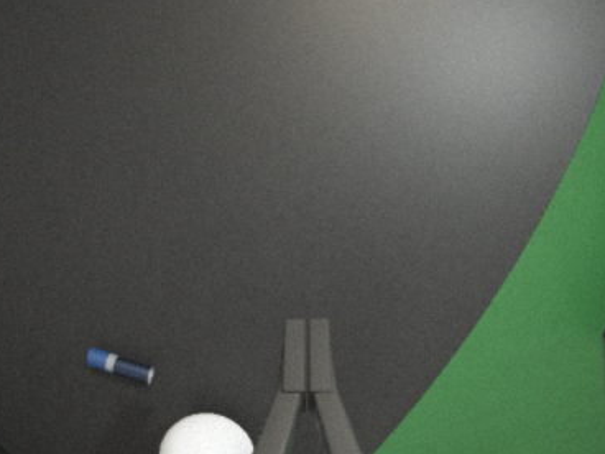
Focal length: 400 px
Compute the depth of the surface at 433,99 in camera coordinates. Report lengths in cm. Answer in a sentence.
The camera is 26.2 cm from the surface at 433,99.
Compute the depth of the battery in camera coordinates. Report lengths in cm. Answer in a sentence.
The camera is 25.5 cm from the battery.
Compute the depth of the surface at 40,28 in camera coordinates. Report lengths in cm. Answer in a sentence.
The camera is 25.6 cm from the surface at 40,28.
